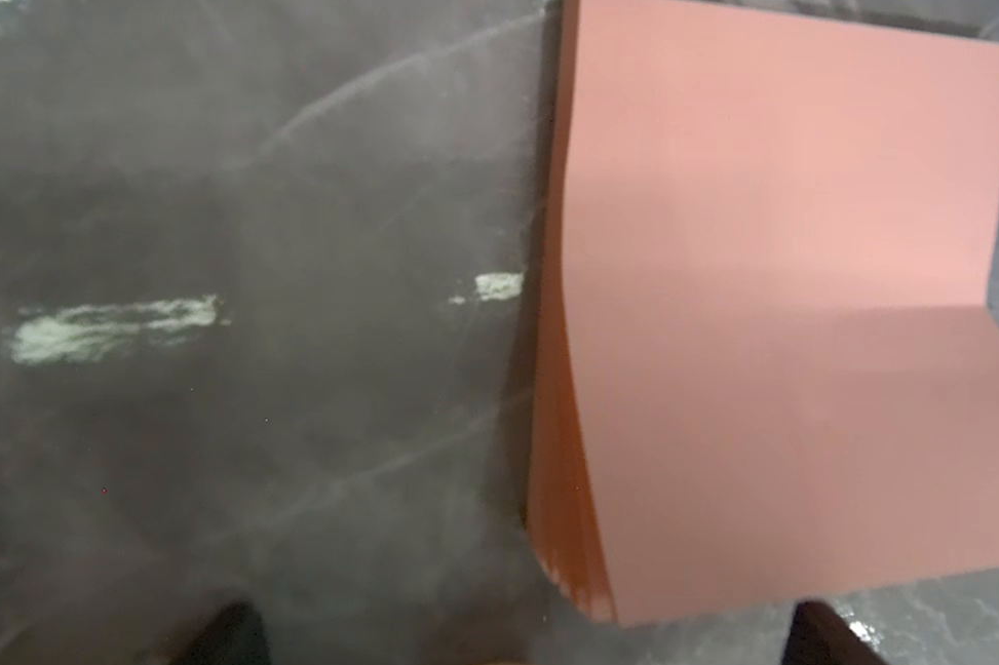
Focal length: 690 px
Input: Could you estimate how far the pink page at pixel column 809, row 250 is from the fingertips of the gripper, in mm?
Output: 67
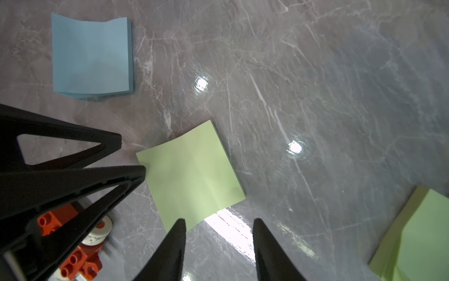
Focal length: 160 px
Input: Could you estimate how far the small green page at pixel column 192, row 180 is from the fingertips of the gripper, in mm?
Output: 61
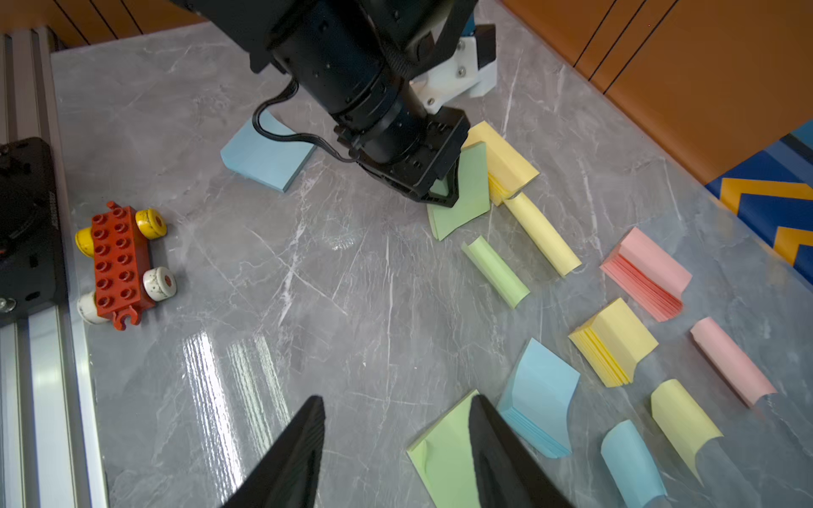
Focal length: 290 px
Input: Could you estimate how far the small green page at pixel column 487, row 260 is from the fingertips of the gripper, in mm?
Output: 226
